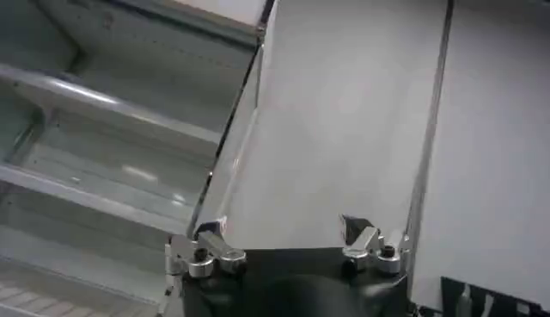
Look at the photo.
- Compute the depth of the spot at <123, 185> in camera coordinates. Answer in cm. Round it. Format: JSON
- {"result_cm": 132}
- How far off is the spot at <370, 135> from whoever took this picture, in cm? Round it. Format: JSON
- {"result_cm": 172}
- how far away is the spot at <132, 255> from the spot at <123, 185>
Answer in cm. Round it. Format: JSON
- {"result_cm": 32}
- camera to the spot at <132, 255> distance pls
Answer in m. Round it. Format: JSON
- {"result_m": 1.23}
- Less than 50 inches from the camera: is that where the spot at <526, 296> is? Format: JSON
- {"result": false}
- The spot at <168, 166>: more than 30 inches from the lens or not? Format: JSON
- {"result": true}
